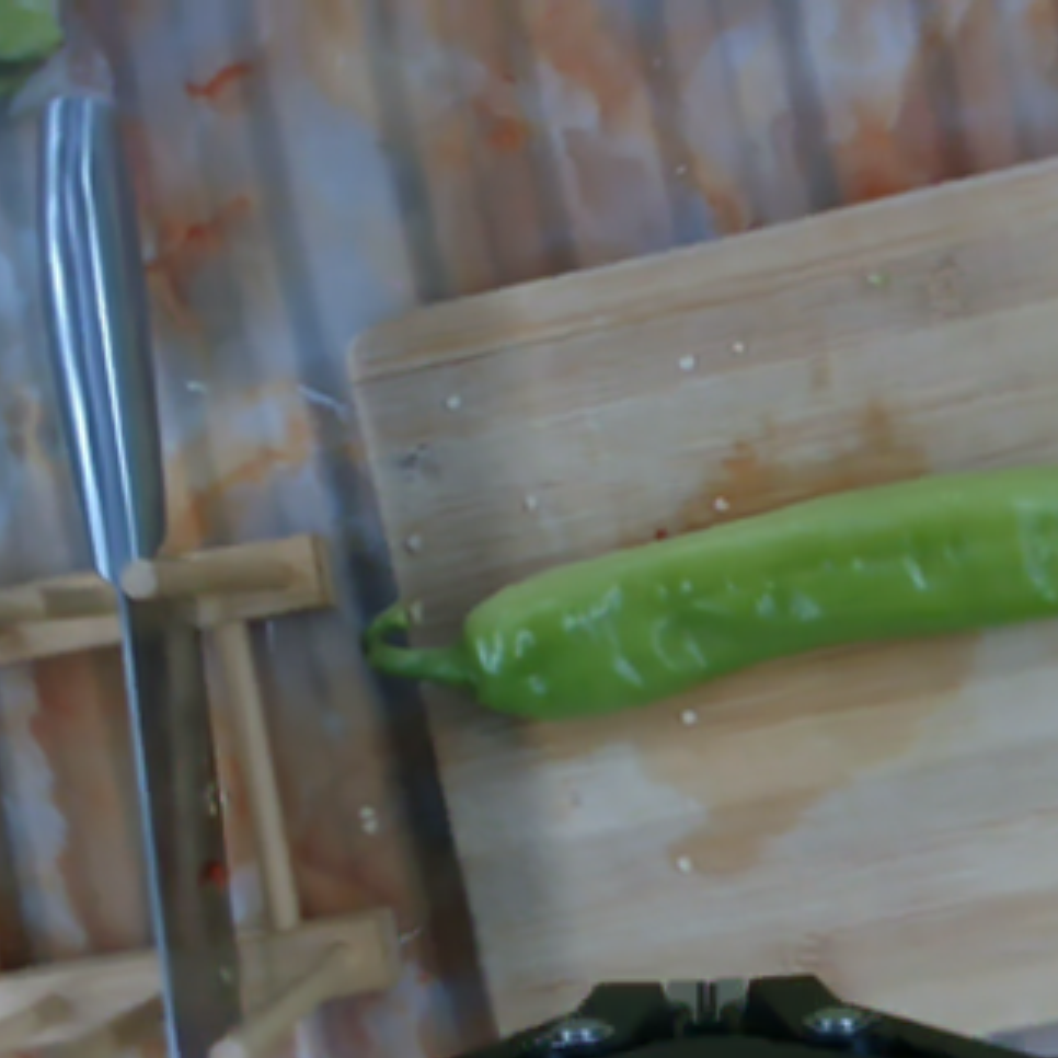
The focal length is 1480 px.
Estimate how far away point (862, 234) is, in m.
0.423
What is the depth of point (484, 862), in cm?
43.0
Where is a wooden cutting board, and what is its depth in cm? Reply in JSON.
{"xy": [1033, 823], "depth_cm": 42.0}
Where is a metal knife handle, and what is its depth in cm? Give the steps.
Location: (87, 218)
Edges: (73, 96), (123, 570)
Size in pixels = sqrt((123 - 73)^2 + (570 - 96)^2) = 477 px
Real size: about 11.8 cm
Depth = focal length * real size / size in pixels = 1480 * 11.8 / 477 = 36.6 cm
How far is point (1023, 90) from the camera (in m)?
0.436
